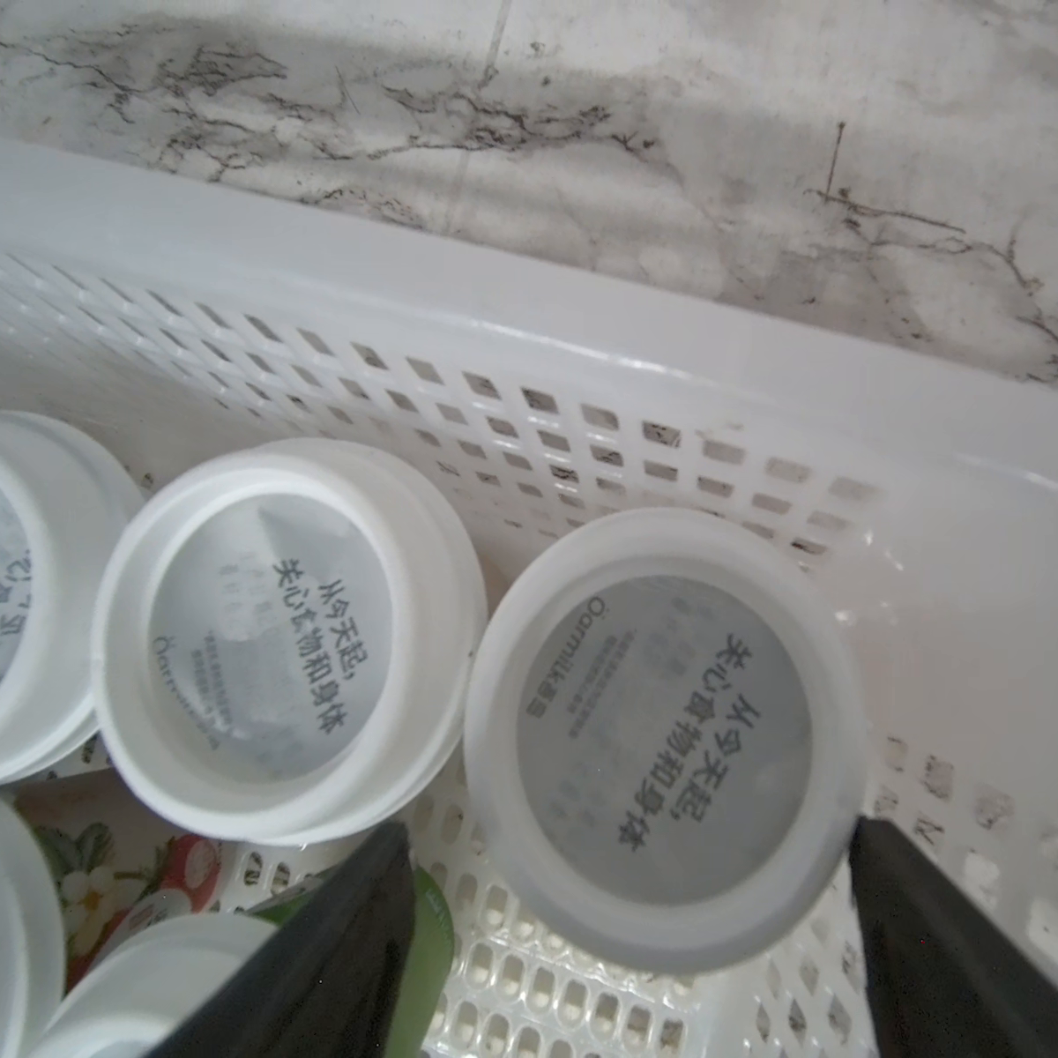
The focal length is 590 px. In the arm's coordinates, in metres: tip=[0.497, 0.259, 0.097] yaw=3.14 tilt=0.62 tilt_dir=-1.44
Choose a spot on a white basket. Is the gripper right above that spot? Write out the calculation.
White basket: pixel (327, 317)
Spot straight below the gripper: (646, 750)
Gap right in the image ≈ -0.044 m
Gap up in the image ≈ 0.079 m
Image right, in the arm's axes = (cos(yaw), sin(yaw)) = (cos(3.14), sin(3.14)) = (-1.000, 0.002)
Image up, in the arm's axes = (-sin(yaw), cos(yaw)) = (-0.002, -1.000)
Move = gap right · image right + gap up · image up = -0.044 · (-1.000, 0.002) + 0.079 · (-0.002, -1.000) = (0.044, -0.079) m
Target = tip + move = (0.497, 0.259) + (0.044, -0.079) = (0.541, 0.180) m
Distance to move = √(0.044² + (-0.079)²) = 0.090 m
Lined up (within 0.02 m)? 0.090 ≥ 0.02, so no
